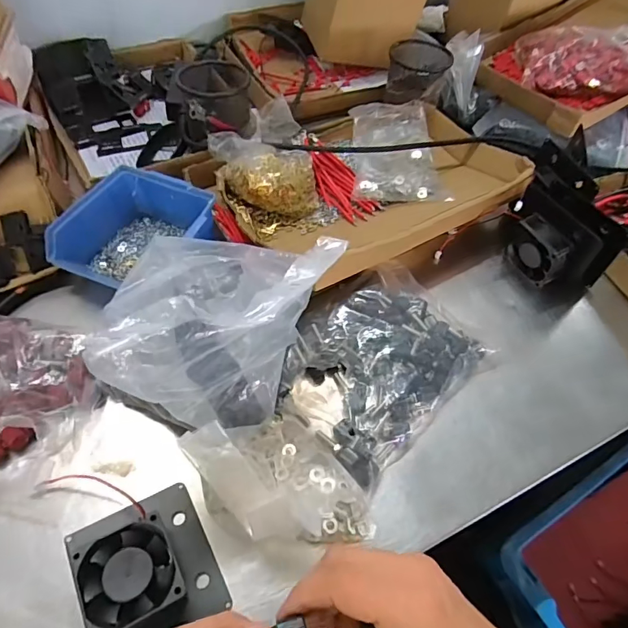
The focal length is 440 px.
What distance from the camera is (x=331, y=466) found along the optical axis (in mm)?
361

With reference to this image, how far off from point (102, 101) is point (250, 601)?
2.184 feet

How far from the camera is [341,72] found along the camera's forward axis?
0.730 meters

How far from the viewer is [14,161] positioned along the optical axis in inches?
18.38

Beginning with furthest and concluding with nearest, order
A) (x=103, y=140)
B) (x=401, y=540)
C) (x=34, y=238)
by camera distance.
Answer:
(x=103, y=140) → (x=34, y=238) → (x=401, y=540)

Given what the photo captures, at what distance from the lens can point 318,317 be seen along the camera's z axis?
0.432 m

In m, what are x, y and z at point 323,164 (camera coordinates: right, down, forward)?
(0.012, -0.189, 0.560)

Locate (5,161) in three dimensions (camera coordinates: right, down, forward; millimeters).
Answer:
(-323, -159, 464)

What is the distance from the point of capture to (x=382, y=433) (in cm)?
37.9

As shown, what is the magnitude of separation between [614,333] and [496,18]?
22.86 inches

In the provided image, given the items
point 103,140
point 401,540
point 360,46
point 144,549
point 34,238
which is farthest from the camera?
point 360,46

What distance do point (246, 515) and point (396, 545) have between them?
0.385 feet

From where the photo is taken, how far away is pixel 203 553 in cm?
33.0

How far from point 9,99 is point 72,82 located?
0.140 m

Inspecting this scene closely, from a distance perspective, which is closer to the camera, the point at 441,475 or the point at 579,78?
the point at 441,475

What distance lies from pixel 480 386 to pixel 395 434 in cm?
10.8

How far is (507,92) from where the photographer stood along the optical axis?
65.6cm

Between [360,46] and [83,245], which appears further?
[360,46]

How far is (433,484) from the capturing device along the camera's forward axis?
1.203 ft

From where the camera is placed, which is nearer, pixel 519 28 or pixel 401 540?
pixel 401 540

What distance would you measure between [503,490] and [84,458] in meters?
0.349

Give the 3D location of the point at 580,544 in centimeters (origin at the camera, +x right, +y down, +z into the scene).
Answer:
(41.8, 36.1, 69.4)

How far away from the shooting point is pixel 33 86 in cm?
61.3
